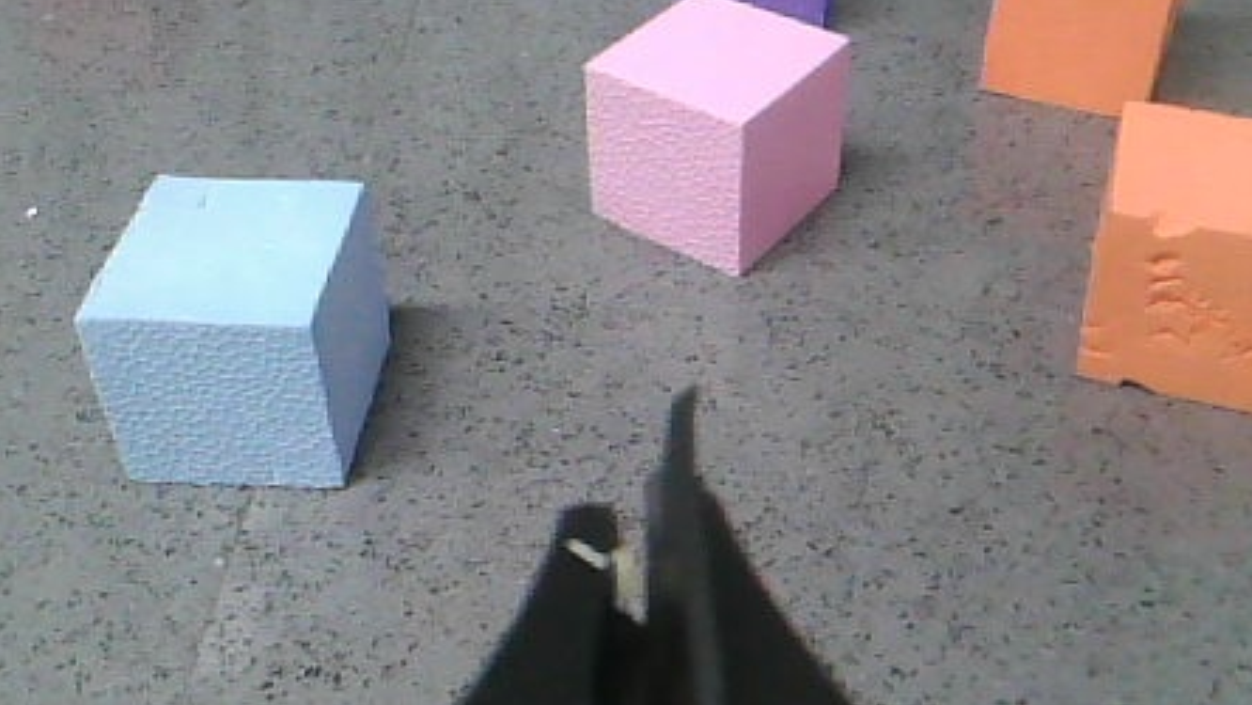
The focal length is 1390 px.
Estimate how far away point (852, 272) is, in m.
0.440
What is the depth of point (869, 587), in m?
0.344
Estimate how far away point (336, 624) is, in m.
0.340
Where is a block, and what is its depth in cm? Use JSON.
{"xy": [235, 314], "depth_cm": 34.3}
